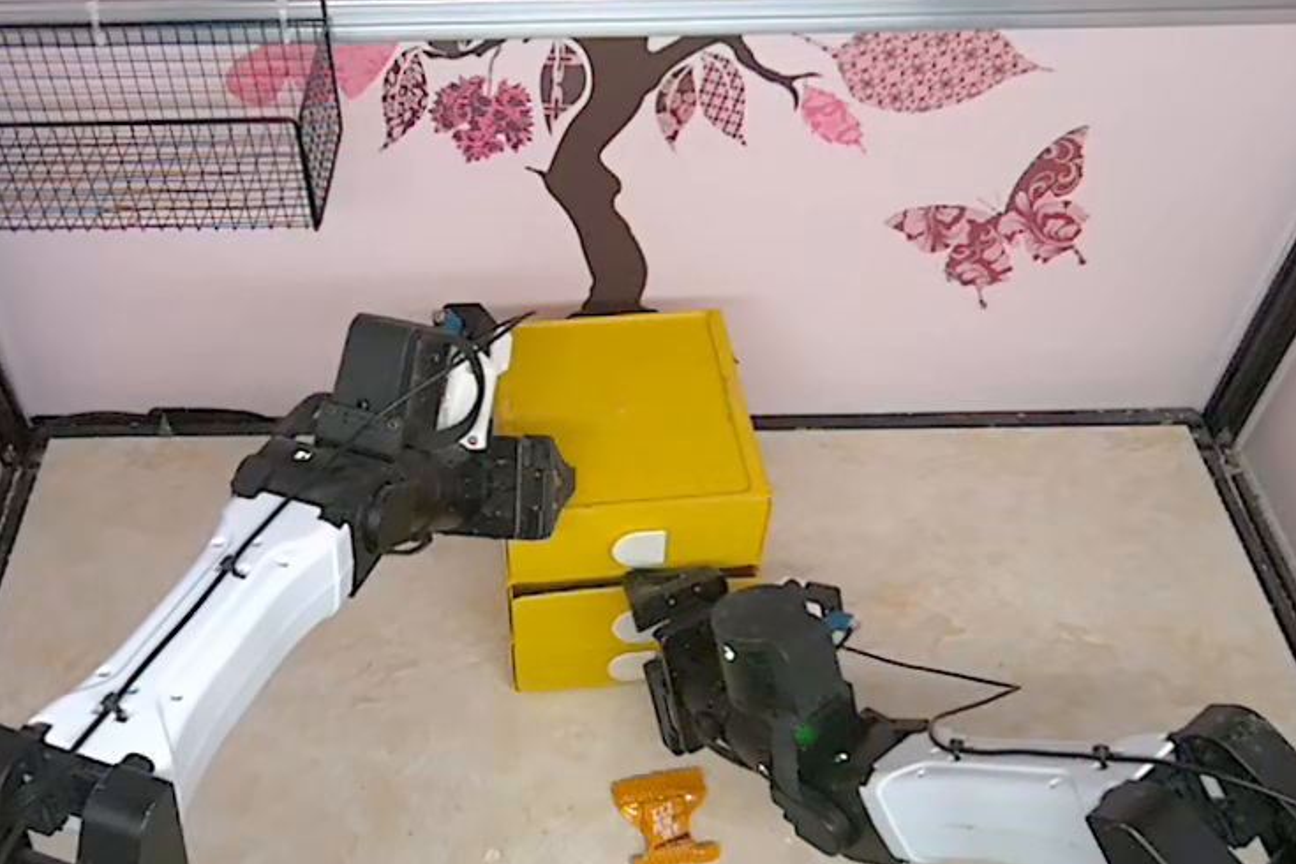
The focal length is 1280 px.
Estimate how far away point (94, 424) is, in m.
1.265
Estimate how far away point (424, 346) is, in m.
0.712
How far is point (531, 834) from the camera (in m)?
0.965
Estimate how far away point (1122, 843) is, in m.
0.515
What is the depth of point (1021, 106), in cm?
103.1
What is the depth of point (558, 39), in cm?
100.4
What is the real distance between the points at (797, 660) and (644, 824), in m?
0.285
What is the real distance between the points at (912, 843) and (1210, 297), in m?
0.759
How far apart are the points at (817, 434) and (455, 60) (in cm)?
49.4
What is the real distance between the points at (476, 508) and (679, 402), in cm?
21.8
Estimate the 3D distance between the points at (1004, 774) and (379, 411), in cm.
37.1
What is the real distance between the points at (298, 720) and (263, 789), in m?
0.063
